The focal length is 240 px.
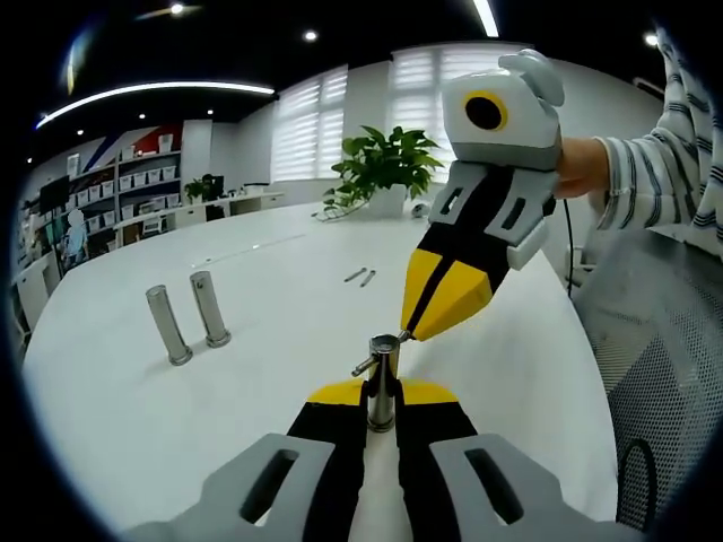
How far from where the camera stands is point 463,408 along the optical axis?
0.14 metres

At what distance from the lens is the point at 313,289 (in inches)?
11.39

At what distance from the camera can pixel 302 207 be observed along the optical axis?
3.784ft

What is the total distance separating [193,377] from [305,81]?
4448 millimetres

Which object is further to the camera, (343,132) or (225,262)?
(343,132)

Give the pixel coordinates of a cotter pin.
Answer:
[362, 366]

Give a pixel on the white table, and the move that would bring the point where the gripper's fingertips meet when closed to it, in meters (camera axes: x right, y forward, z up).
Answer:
(284, 328), offset (-0.092, 0.095, 0.010)

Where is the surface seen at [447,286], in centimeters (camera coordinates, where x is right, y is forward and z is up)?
(3.5, 11.6, -0.5)

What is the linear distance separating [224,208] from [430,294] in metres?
4.34

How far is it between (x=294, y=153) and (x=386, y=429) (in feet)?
13.46

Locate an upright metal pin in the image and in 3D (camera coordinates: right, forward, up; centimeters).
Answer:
(383, 359), at (0.2, 10.3, -3.7)

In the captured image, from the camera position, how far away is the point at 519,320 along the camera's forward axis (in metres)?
0.24

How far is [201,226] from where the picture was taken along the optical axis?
716 mm

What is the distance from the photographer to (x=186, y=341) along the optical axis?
0.17m

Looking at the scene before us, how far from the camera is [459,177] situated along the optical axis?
0.500 feet

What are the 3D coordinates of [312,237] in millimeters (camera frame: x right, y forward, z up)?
(-154, 542, 90)

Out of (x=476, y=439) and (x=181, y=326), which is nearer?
(x=476, y=439)

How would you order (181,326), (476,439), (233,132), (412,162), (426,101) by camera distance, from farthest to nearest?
1. (233,132)
2. (426,101)
3. (412,162)
4. (181,326)
5. (476,439)

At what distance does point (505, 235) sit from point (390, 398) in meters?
0.10

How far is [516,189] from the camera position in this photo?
0.12 meters
